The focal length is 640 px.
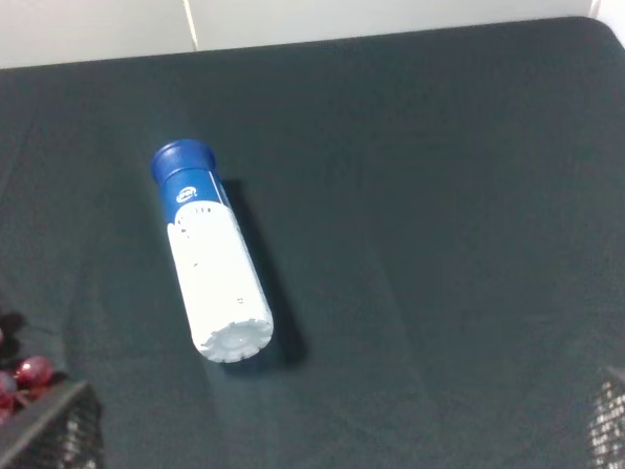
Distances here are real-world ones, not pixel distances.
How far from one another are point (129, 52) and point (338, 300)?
0.377m

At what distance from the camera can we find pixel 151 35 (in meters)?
0.652

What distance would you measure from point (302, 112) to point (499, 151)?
0.179 m

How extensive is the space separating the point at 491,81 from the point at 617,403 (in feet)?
1.765

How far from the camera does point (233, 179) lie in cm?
53.2

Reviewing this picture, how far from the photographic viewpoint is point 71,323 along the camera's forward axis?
443 mm

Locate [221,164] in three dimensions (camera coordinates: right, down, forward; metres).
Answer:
(-0.077, -0.060, 0.546)

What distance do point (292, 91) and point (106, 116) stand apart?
17.3 cm

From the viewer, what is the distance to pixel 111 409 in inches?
15.69

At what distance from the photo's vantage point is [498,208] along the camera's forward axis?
0.499 metres

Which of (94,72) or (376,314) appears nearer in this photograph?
(376,314)

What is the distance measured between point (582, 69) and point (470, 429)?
39.9 centimetres

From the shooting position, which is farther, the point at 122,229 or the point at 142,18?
the point at 142,18

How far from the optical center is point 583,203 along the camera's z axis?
500mm

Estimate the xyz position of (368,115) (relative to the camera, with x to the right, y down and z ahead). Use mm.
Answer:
(51, -108, 582)

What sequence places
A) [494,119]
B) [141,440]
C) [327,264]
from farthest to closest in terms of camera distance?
[494,119]
[327,264]
[141,440]

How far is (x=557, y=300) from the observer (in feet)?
1.442

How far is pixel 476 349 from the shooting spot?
1.367 ft

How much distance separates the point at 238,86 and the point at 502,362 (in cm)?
36.3

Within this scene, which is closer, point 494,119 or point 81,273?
point 81,273

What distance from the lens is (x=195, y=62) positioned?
2.131ft

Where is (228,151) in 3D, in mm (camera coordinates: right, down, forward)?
(-73, -72, 557)

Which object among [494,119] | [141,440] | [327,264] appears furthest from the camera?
[494,119]
